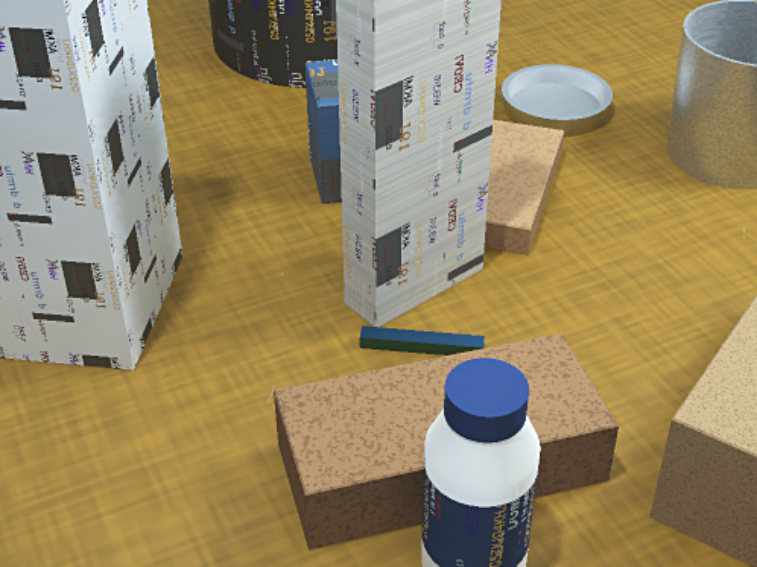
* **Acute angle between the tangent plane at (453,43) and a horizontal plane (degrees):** 90°
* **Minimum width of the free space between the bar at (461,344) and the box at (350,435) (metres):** 0.029 m
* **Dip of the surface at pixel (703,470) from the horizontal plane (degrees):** 90°
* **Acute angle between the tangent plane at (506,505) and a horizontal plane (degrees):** 89°
